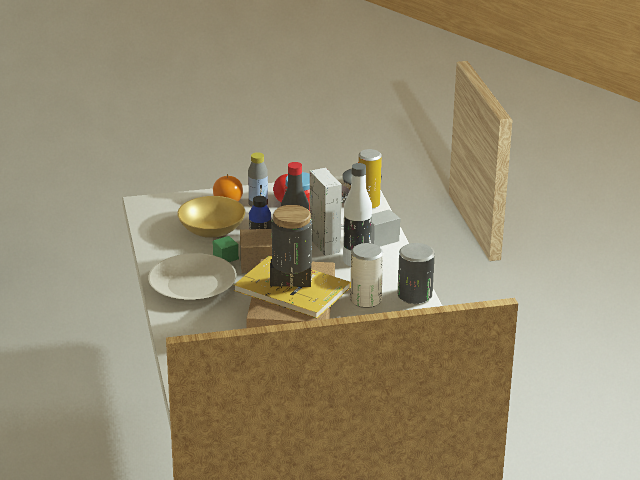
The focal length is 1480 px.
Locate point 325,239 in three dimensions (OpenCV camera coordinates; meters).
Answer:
(0.012, -0.001, 3.237)

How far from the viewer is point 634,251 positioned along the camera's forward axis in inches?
189.41

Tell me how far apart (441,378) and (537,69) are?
358.0cm

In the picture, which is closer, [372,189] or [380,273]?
[380,273]

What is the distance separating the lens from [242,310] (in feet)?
10.061

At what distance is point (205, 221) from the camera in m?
3.377

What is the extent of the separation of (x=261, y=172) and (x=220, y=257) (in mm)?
277

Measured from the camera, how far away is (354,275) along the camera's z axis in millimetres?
3048

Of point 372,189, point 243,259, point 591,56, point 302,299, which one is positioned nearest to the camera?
point 302,299

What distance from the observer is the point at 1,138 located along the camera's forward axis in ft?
17.985

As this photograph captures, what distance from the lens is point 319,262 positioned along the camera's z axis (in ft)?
10.277

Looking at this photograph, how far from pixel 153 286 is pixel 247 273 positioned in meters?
0.203

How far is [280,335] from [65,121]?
3.243 m

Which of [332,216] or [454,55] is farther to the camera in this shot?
[454,55]

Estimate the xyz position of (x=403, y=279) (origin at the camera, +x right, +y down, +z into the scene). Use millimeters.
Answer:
(173, 82, 3070)

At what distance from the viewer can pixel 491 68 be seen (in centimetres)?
606.9

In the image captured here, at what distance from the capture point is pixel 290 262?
2.958 meters
